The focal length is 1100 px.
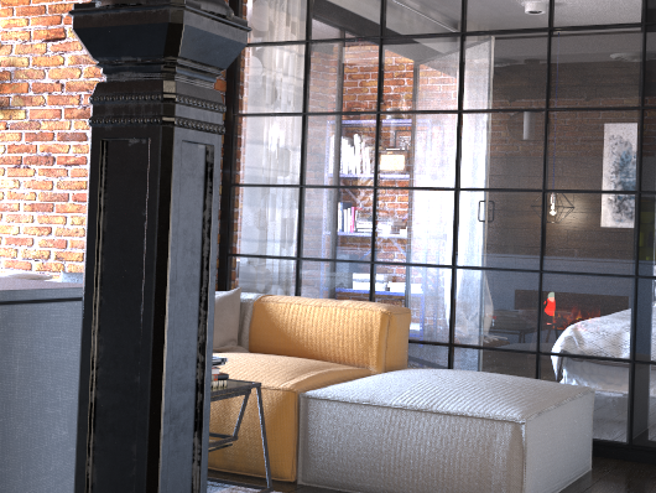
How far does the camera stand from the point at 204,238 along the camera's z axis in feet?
5.38

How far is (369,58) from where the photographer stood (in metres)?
5.51

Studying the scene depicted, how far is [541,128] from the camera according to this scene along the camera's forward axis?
511cm

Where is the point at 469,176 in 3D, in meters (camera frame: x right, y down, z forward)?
(0.68, -0.34, 5.27)

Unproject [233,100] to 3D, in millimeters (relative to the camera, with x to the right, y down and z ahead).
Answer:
(-508, -780, 5856)

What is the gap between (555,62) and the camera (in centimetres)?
508

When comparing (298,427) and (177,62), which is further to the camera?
(298,427)

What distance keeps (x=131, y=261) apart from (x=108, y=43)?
0.32m

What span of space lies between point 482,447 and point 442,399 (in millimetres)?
256

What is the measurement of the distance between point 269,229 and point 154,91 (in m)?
4.22

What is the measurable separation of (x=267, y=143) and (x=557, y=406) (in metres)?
2.29

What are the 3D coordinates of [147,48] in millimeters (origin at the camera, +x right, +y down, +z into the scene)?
(-255, -280, 1542)

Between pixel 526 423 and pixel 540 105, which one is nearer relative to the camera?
pixel 526 423

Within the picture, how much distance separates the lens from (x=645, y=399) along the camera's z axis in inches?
193

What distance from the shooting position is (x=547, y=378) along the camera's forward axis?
16.7 ft

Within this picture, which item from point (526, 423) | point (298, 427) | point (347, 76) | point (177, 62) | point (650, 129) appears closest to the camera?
point (177, 62)

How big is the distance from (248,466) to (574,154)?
6.81 ft

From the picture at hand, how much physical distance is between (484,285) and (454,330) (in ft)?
0.86

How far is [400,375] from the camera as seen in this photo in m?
4.41

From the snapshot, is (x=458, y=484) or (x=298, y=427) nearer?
(x=458, y=484)

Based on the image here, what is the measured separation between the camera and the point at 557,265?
5071 millimetres

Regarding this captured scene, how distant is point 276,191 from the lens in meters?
5.74

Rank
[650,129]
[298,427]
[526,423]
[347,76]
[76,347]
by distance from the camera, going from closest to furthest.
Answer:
[76,347] → [526,423] → [298,427] → [650,129] → [347,76]
